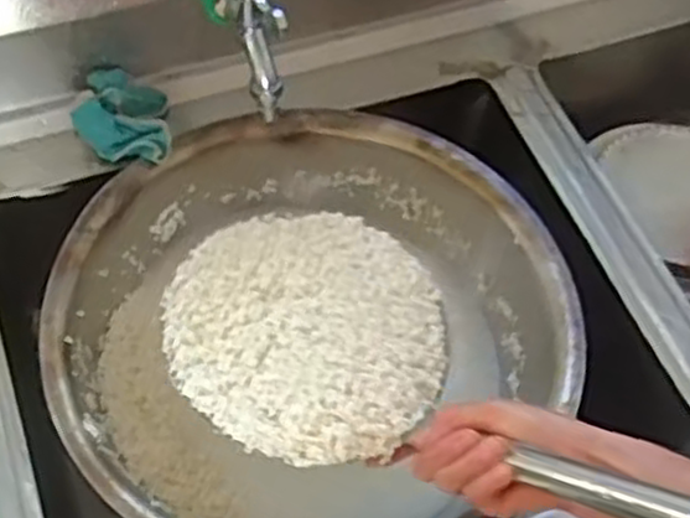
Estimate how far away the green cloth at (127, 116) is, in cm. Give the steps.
Edges: (70, 114), (167, 114)
True size ≈ 8.6 cm
Size in pixels = 167 − 70 = 97 px
Focal length ≈ 890 px
Depth = focal length × true size ÷ size in pixels = 890 × 8.6 ÷ 97 = 78.9 cm
